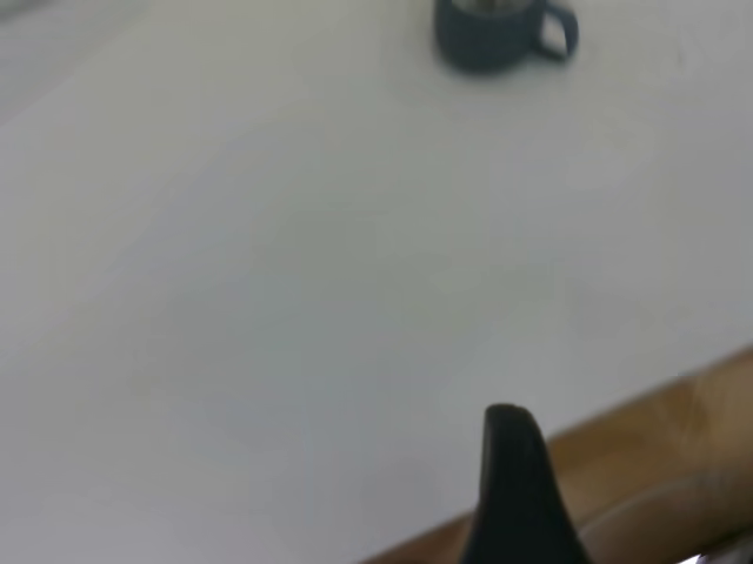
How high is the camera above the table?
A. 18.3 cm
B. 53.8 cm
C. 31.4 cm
B. 53.8 cm
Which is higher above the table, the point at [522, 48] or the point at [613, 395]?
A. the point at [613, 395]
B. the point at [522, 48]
B. the point at [522, 48]
